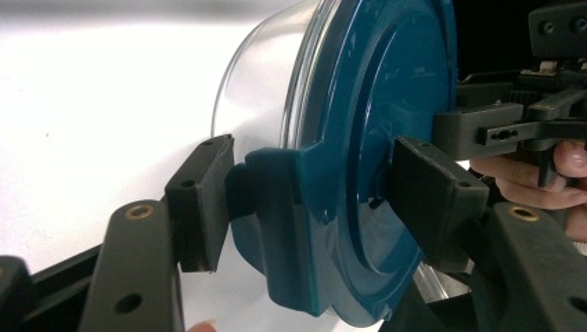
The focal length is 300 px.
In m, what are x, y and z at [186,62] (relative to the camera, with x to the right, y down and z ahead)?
(-0.069, -0.067, 0.193)

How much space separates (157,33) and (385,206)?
0.170 meters

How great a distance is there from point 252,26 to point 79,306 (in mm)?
233

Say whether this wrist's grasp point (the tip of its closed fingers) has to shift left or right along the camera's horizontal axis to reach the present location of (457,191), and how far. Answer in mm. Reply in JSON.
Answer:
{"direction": "right", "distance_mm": 37}

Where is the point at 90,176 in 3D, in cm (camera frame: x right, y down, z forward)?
(-9.3, 0.5, 13.7)

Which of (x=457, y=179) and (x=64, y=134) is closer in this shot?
(x=457, y=179)

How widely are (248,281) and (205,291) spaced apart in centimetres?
2.5

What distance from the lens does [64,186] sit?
0.130 metres

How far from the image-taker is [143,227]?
6.8 cm

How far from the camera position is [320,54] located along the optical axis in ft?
0.290

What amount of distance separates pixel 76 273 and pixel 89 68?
0.128 meters

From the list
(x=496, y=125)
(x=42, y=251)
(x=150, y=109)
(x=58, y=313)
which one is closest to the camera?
(x=58, y=313)

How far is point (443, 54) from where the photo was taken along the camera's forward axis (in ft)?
0.534

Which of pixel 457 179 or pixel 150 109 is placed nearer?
pixel 457 179

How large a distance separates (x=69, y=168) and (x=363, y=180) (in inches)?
5.03

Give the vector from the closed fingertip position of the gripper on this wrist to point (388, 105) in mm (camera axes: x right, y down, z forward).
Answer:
(31, -18, 5)

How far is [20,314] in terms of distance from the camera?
56 mm

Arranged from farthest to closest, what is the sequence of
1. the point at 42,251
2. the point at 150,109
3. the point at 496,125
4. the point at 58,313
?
the point at 150,109
the point at 496,125
the point at 42,251
the point at 58,313

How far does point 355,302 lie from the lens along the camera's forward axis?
11.5 centimetres

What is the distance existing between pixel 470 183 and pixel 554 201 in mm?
193

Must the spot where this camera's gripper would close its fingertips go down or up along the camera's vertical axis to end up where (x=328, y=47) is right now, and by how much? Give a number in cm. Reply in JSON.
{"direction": "up", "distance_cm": 3.0}

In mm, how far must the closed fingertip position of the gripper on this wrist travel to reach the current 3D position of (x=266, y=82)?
41

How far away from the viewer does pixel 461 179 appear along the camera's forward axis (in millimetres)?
79

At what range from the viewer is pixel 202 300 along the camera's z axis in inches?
5.88

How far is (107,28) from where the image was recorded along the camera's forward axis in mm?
167

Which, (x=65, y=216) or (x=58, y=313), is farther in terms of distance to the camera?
(x=65, y=216)

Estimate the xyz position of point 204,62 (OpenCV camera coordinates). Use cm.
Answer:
(-6.0, -7.0, 20.2)
